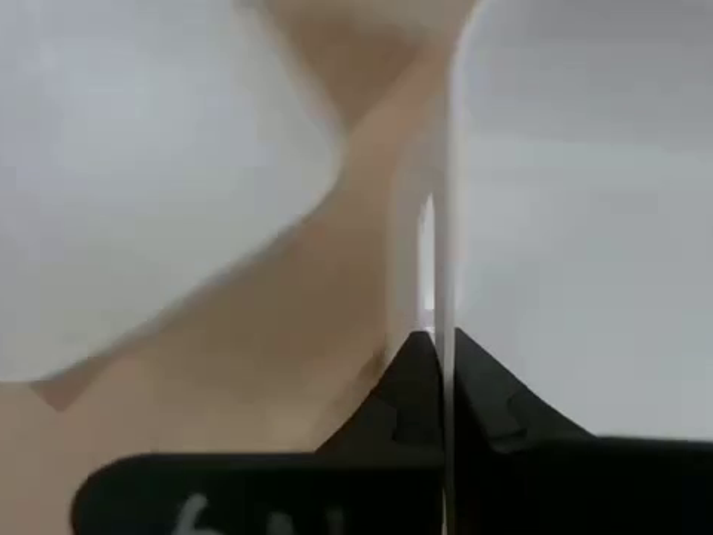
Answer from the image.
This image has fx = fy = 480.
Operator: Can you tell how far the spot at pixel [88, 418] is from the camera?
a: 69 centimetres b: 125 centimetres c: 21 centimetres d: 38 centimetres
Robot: c
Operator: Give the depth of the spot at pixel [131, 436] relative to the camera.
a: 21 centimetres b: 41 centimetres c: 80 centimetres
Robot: a
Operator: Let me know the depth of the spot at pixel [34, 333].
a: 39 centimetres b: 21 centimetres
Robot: b
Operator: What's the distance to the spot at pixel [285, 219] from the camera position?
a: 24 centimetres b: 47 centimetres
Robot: a
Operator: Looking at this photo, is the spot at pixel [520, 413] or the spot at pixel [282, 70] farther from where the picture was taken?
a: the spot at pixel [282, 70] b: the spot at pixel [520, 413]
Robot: a
